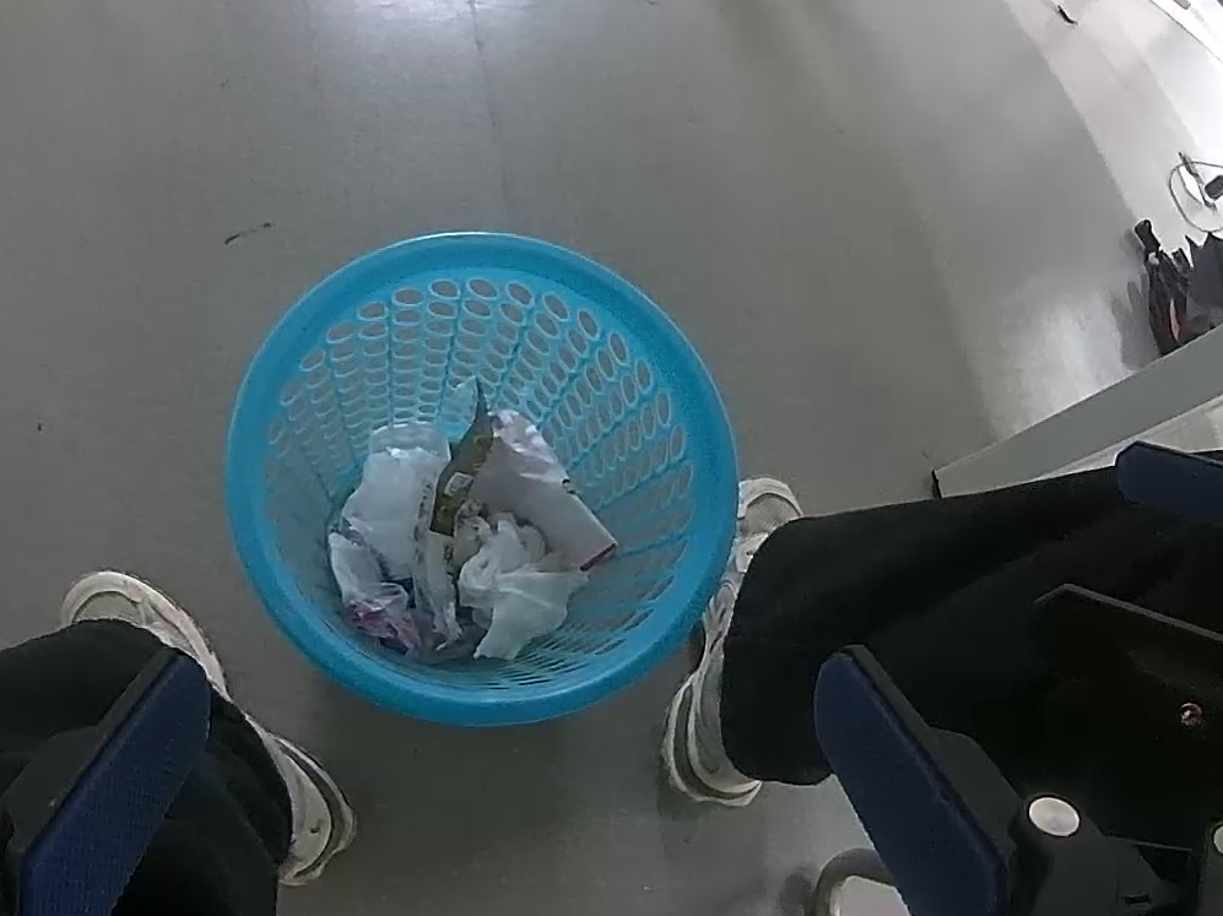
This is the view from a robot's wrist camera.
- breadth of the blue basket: 25.9 centimetres
